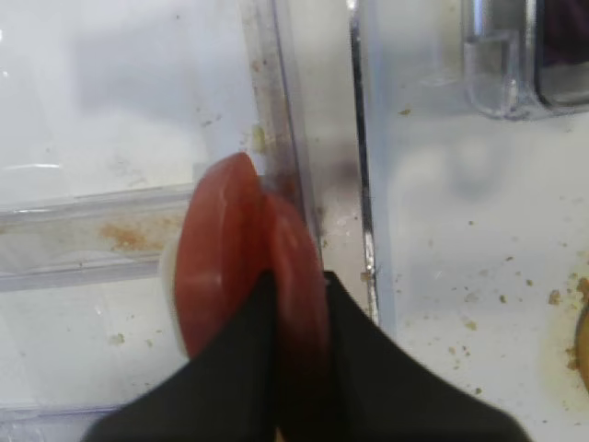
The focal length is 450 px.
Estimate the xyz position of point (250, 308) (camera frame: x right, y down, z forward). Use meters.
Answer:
(-0.009, 0.023, 0.095)

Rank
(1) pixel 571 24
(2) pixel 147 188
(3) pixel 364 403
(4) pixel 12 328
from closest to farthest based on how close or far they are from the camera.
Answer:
(3) pixel 364 403
(1) pixel 571 24
(2) pixel 147 188
(4) pixel 12 328

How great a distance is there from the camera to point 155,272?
19.2 cm

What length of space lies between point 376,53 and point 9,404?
235 mm

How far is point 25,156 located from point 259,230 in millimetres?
114

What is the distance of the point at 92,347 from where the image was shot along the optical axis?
20.7 centimetres

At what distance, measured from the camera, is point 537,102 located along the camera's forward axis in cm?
10.7

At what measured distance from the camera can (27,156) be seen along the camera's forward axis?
0.178 metres

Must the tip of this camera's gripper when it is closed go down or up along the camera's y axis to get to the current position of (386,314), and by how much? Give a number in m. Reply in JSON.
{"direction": "down", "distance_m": 0.020}

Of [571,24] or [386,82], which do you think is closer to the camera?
[571,24]

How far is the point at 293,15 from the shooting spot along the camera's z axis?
0.154 meters

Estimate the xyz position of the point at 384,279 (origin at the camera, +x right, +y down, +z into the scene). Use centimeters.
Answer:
(3.6, 3.3, 18.4)

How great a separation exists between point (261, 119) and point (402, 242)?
7.3 centimetres

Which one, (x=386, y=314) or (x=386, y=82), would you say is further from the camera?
(x=386, y=314)

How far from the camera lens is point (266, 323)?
88 millimetres

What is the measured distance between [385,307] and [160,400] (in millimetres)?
139

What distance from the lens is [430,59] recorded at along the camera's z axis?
0.154 meters

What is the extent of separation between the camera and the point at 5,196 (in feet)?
0.604

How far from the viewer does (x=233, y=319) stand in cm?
9.0

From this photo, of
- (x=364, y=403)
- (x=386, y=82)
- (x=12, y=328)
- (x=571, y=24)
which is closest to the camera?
(x=364, y=403)

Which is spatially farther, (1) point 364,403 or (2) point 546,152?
(2) point 546,152

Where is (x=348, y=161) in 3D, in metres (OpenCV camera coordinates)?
(0.020, -0.014, 0.170)

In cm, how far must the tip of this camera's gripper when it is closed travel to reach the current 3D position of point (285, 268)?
2.4

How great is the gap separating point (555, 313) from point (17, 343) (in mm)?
235

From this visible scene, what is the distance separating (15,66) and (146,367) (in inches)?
5.42

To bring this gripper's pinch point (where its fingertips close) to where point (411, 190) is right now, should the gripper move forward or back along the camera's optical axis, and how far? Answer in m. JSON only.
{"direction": "forward", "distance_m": 0.049}

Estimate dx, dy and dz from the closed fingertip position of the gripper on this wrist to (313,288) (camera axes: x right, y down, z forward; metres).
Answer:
(0.003, -0.008, -0.022)
